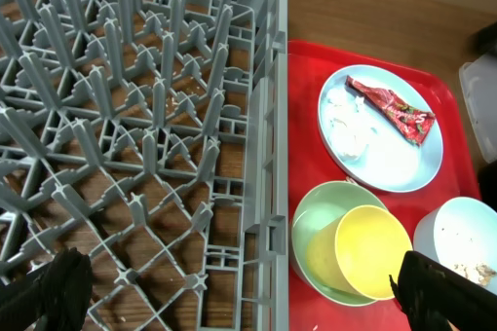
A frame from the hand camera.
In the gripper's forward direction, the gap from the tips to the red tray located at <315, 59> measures 40 cm.
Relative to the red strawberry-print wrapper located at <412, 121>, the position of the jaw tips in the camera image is lower.
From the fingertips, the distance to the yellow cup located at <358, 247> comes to 26 cm.
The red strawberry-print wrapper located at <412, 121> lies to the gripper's right.
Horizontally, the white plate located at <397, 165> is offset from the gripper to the right.
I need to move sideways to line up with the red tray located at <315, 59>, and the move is 10 cm to the right.
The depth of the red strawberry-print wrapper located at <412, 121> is 43 cm.
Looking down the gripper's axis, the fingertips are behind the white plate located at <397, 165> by 29 cm.
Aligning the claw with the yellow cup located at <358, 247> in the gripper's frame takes 12 cm to the right and 15 cm down.
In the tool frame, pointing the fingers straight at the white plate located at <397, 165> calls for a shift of 20 cm to the right and 12 cm down.
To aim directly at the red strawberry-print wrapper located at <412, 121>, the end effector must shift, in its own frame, down.
